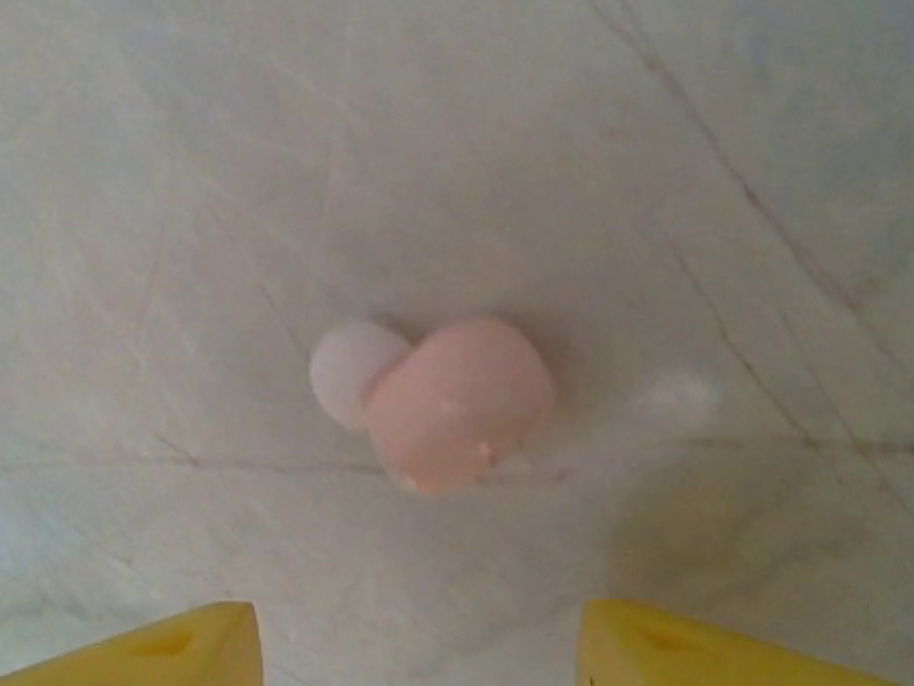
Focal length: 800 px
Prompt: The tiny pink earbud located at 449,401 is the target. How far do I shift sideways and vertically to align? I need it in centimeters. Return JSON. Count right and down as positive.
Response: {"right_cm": 0.3, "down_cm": -3.0}

